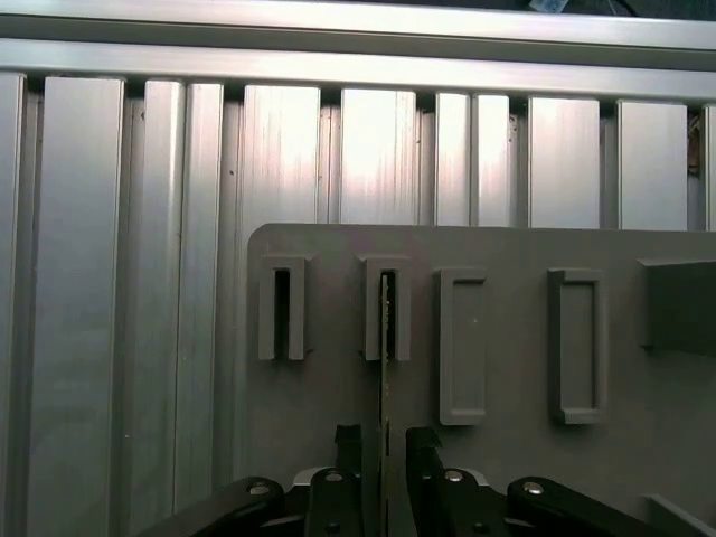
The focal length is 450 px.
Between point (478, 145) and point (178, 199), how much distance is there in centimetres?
12.6

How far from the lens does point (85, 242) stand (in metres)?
0.176

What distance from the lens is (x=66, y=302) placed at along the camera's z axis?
0.175 m

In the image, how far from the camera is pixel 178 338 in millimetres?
177

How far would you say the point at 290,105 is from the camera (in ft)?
0.599

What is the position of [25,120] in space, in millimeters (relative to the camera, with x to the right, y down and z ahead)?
(-135, -63, 179)

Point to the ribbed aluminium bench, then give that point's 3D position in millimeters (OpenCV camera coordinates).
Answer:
(113, 281), at (-97, 3, 176)

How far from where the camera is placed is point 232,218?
18.2 cm

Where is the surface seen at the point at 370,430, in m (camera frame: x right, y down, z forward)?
(0.006, 0.059, 0.170)

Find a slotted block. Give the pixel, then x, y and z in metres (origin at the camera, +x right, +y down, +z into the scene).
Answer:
(371, 312), at (0.006, 0.013, 0.157)

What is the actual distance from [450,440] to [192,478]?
10.3 centimetres

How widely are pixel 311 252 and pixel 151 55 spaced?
0.105 m

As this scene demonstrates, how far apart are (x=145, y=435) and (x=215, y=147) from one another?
11.9 centimetres

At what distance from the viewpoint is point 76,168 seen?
178 millimetres

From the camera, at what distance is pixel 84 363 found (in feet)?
0.571

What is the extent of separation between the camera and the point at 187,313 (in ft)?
0.584
